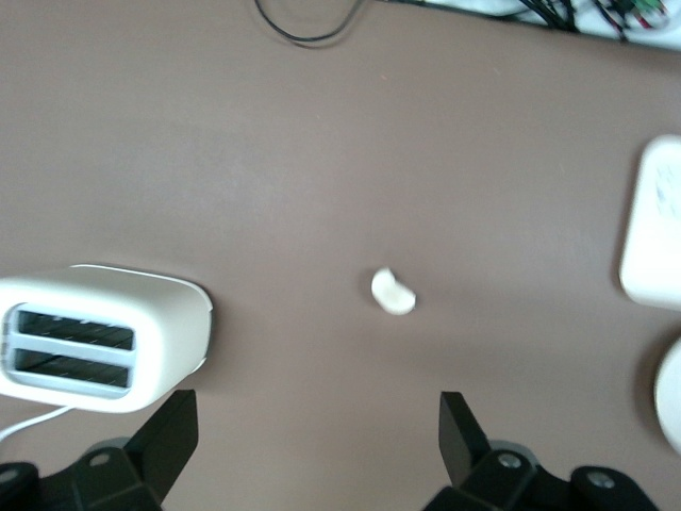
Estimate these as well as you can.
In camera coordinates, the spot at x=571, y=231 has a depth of 57.3 centimetres.
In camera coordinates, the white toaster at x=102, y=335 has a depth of 44.5 centimetres.
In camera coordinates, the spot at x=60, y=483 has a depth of 10.2 centimetres.
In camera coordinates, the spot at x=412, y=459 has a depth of 59.6 centimetres.
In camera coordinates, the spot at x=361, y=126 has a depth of 56.9 centimetres.
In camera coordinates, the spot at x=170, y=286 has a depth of 53.7 centimetres.
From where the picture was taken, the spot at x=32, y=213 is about 58.3 centimetres away.
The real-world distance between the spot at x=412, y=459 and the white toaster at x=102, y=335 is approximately 44.4 centimetres.
